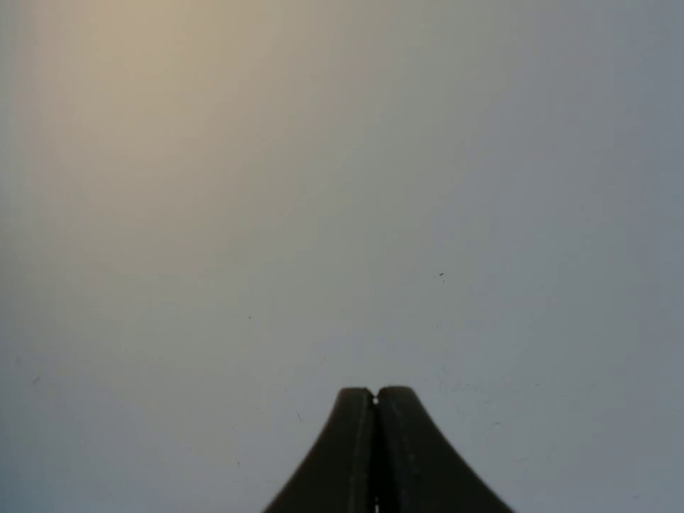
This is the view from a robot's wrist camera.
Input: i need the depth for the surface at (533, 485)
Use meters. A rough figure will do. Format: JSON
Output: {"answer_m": 0.39}
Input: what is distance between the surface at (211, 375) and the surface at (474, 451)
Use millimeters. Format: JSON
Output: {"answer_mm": 196}
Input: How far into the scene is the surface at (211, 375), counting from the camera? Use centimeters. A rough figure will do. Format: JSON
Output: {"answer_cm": 47}
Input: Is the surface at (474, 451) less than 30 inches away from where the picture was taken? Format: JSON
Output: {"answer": true}
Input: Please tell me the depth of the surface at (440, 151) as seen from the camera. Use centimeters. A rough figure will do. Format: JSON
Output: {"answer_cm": 40}
